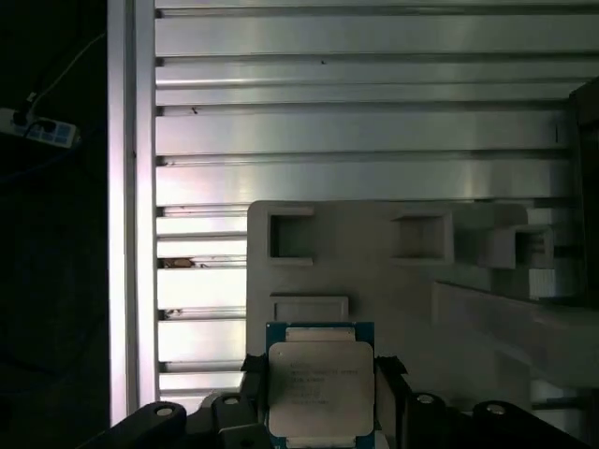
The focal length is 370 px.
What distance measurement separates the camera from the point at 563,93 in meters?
0.30

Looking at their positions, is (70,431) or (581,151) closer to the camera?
(581,151)

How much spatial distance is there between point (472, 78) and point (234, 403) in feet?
0.99

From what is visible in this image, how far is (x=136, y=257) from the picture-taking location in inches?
11.24

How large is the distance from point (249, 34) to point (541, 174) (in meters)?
0.26

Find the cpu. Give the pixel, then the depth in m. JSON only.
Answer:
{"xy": [321, 387], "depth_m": 0.142}

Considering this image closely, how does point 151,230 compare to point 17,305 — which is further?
point 17,305

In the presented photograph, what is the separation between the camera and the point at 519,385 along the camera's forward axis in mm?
282

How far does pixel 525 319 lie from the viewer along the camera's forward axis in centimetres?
16.2

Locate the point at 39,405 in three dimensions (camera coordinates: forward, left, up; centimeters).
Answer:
(106.7, 75.7, -51.5)

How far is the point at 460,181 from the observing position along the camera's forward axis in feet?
0.96

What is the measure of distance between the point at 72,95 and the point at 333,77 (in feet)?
3.67

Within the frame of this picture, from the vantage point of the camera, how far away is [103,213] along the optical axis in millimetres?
1087

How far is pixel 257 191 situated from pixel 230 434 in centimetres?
21.6

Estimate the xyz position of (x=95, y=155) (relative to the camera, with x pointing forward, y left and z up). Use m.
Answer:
(1.095, 0.607, 0.219)

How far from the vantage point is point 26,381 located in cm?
106.6

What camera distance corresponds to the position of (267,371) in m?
0.14

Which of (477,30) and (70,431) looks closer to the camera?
(477,30)
